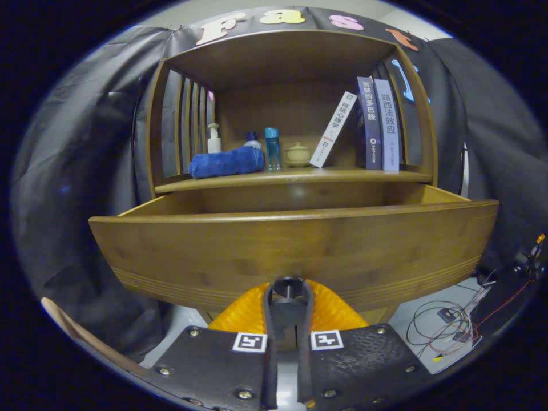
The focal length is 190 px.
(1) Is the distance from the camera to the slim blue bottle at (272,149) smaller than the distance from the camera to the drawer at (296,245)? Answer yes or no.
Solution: No
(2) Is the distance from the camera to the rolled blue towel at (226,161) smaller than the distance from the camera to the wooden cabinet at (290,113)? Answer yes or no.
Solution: Yes
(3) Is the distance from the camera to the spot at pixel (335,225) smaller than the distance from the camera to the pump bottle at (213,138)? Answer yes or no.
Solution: Yes
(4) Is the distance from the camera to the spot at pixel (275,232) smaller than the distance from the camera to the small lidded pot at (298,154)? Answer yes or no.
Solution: Yes
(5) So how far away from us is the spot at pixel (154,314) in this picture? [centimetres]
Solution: 60.3 centimetres from the camera.
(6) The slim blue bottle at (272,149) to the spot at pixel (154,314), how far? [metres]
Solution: Somewhere around 0.965 metres.
